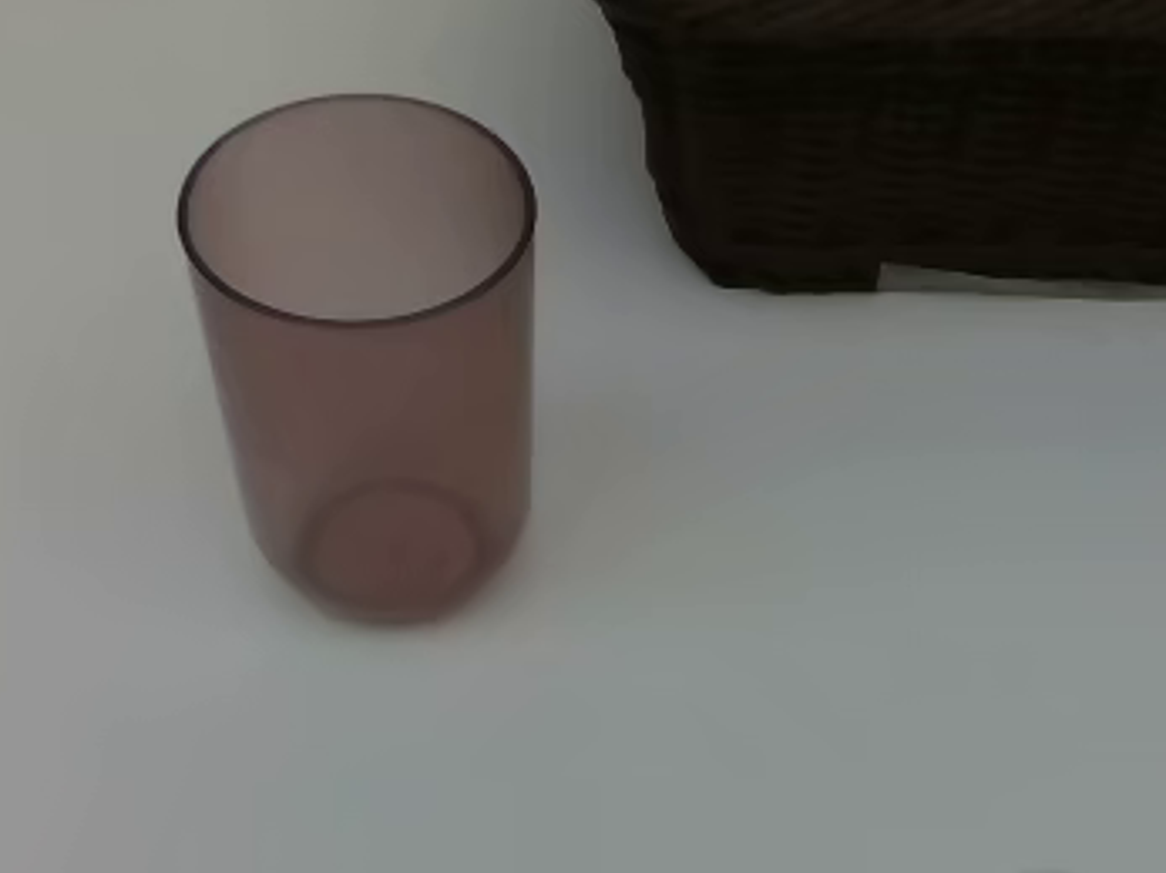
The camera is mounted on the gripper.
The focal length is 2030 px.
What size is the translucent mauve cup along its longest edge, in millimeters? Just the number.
111
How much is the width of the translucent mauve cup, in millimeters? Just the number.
63
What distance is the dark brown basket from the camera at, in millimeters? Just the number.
471
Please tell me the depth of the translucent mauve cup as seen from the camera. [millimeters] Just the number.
438
